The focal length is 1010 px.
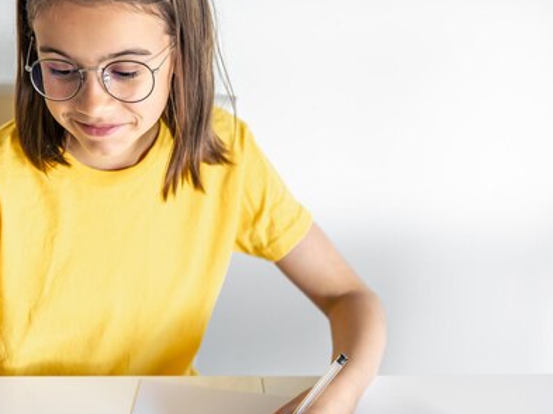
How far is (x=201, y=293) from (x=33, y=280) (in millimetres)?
203

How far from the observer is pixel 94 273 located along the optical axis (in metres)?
1.15

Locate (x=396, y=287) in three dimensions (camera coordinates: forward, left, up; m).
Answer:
(1.58, -0.19, -0.13)

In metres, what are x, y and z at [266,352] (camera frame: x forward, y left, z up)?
(1.61, 0.02, -0.23)

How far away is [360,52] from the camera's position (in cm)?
138

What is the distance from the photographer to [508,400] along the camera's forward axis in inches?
39.9

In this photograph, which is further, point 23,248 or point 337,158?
point 337,158

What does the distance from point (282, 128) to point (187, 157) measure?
30 cm

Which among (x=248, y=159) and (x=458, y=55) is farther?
(x=458, y=55)

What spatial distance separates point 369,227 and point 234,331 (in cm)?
27

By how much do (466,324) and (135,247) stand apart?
0.68m

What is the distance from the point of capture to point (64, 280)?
114 cm

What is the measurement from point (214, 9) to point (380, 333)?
475 millimetres

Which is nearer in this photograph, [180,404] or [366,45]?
[180,404]

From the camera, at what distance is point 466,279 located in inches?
62.3

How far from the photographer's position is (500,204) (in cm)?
152

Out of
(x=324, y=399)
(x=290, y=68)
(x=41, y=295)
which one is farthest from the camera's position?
(x=290, y=68)

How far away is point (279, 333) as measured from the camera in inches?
62.6

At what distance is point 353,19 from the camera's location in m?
1.36

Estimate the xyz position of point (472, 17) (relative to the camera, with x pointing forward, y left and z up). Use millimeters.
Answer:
(1383, -267, 258)

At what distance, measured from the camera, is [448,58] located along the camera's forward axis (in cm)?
140

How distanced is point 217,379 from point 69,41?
1.21 feet

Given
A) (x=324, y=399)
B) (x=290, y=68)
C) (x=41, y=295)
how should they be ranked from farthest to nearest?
1. (x=290, y=68)
2. (x=41, y=295)
3. (x=324, y=399)
